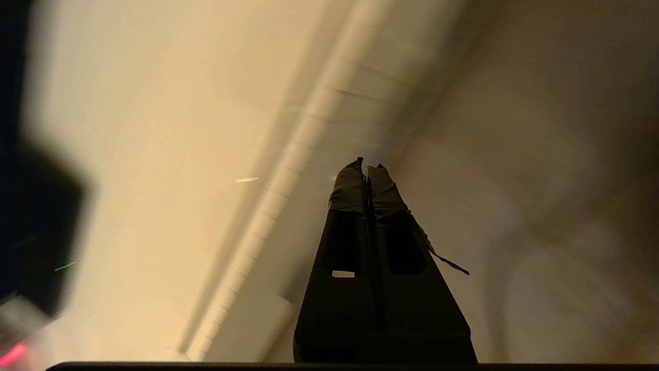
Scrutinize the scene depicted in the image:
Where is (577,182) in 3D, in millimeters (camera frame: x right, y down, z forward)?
(385, -5, 509)

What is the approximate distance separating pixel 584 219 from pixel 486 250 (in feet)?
0.496

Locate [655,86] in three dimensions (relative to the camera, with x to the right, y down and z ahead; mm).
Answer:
(452, -136, 457)

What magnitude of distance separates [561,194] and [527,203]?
4.9 centimetres

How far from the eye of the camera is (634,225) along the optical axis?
485 millimetres

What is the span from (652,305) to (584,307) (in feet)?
0.271

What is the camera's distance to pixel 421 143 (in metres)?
0.601

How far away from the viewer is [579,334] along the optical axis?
536 millimetres

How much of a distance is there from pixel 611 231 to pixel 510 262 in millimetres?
149

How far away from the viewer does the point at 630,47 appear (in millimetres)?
468

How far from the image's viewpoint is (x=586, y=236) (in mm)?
514

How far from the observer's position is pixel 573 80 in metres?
0.499

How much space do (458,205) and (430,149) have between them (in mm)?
111

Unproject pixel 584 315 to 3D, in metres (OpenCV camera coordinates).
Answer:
(0.414, 0.208, 0.529)

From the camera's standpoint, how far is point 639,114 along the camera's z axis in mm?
467

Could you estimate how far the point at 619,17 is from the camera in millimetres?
476

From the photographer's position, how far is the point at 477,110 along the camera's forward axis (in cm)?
56.1

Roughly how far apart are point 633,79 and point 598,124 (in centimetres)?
7.0
